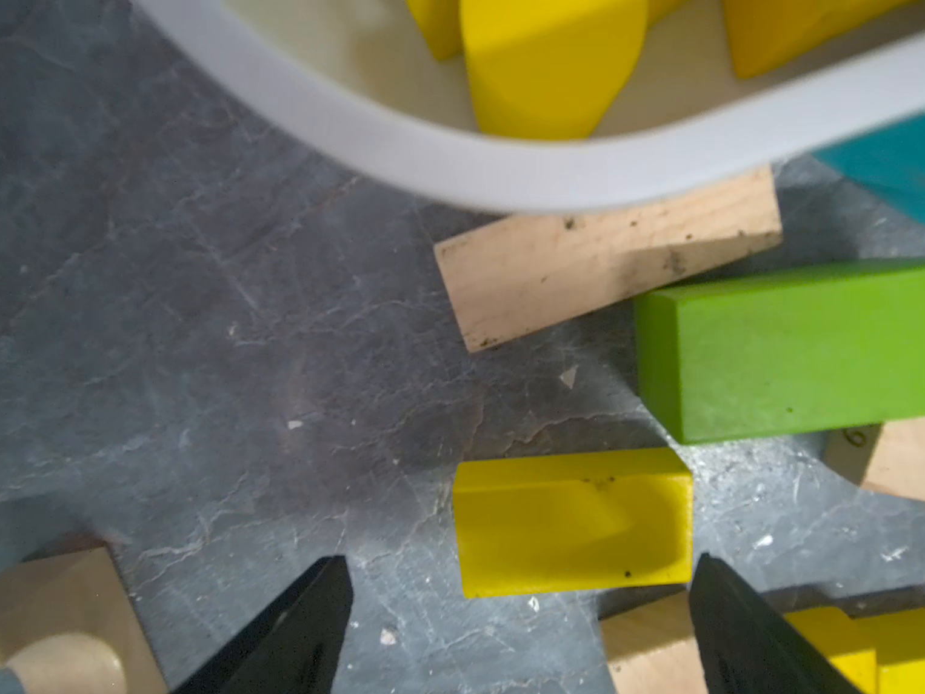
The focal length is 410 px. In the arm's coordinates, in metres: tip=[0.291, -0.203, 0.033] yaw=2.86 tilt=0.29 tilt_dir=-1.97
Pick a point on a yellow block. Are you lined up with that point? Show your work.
Yellow block: pixel (565, 521)
Spot straight below the gripper: (515, 566)
Gap right in the image ≈ 0.012 m
Gap up in the image ≈ 0.012 m
Image right, in the arm's axes = (cos(yaw), sin(yaw)) = (cos(2.86), sin(2.86)) = (-0.961, 0.278)
Image up, in the arm's axes = (-sin(yaw), cos(yaw)) = (-0.278, -0.961)
Move = gap right × image right + gap up × image up = 0.012 × (-0.961, 0.278) + 0.012 × (-0.278, -0.961) = (-0.015, -0.008) m
New position = tip + move = (0.291, -0.203) + (-0.015, -0.008) = (0.276, -0.211) m
Length of the move = √((-0.015)² + (-0.008)²) = 0.017 m
Lined up (within 0.02 m)? 0.017 < 0.02, so yes
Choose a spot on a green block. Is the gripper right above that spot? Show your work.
Green block: pixel (844, 344)
Spot straight below the gripper: (515, 566)
Gap right in the image ≈ 0.064 m
Gap up in the image ≈ 0.054 m
Image right, in the arm's axes = (cos(yaw), sin(yaw)) = (cos(2.86), sin(2.86)) = (-0.961, 0.278)
Image up, in the arm's axes = (-sin(yaw), cos(yaw)) = (-0.278, -0.961)
Move = gap right × image right + gap up × image up = 0.064 × (-0.961, 0.278) + 0.054 × (-0.278, -0.961) = (-0.077, -0.034) m
New position = tip + move = (0.291, -0.203) + (-0.077, -0.034) = (0.214, -0.237) m
Length of the move = √((-0.077)² + (-0.034)²) = 0.084 m
Lined up (within 0.02 m)? 0.084 ≥ 0.02, so no
